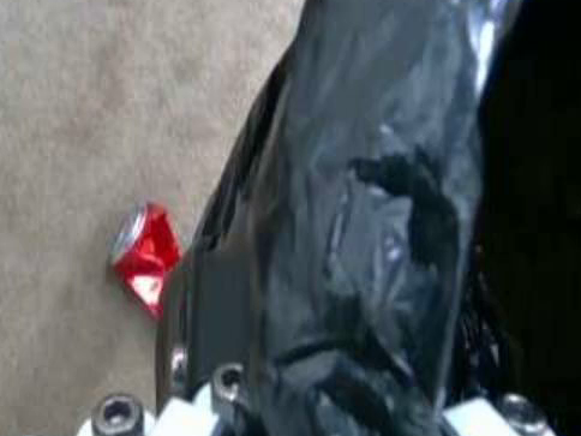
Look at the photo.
The distance from the camera to the spot at (213, 75) is 68 cm.
In camera coordinates, the spot at (97, 377) has a depth of 51 cm.
Checking the spot at (1, 125) against the spot at (571, 190), the farther from the camera turns out to be the spot at (1, 125).
The camera sees the spot at (537, 305) at a depth of 23 cm.
Looking at the spot at (305, 424) and the spot at (97, 276), the camera sits closer to the spot at (305, 424).
Measured point to point, the spot at (97, 377) and the spot at (213, 75) are 30 cm apart.
